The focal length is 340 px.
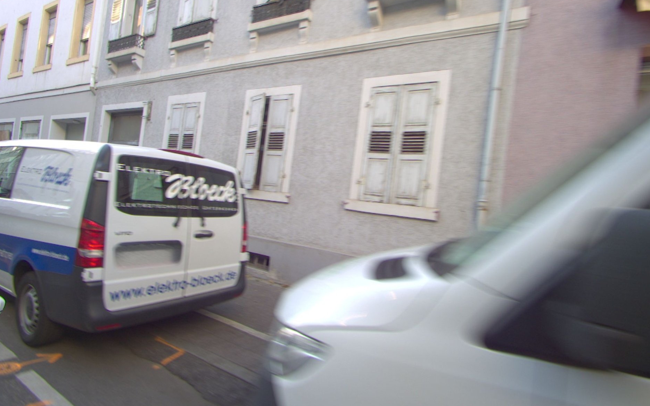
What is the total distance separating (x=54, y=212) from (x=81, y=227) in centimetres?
44

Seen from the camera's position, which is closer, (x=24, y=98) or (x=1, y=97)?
(x=24, y=98)

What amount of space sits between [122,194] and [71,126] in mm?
11504

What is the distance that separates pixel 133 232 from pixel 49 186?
3.03 feet

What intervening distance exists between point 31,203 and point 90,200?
1063 millimetres

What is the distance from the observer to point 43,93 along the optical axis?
39.4 ft

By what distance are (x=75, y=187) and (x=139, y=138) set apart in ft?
22.1

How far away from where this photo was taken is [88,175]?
2.78 metres

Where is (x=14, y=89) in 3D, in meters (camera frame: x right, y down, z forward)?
(-12.11, -4.26, 13.54)

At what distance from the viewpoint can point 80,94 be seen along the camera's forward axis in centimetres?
1062

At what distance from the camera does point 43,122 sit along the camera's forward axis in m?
11.9

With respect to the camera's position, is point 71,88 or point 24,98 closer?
point 71,88

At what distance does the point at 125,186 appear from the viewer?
9.37 feet

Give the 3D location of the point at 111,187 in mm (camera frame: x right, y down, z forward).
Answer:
(-1744, -120, 2807)

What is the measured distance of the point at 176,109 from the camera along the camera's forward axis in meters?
8.18

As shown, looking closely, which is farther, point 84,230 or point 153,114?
point 153,114

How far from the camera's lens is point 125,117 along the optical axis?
32.6 ft

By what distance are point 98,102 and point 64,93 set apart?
2198 millimetres

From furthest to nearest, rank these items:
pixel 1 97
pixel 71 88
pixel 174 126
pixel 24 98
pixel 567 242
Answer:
1. pixel 1 97
2. pixel 24 98
3. pixel 71 88
4. pixel 174 126
5. pixel 567 242

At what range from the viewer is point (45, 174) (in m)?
3.16

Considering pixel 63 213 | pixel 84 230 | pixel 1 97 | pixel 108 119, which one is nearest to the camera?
pixel 84 230

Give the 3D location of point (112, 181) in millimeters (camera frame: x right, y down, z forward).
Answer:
(-1744, -169, 2819)

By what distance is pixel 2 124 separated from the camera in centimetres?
1381
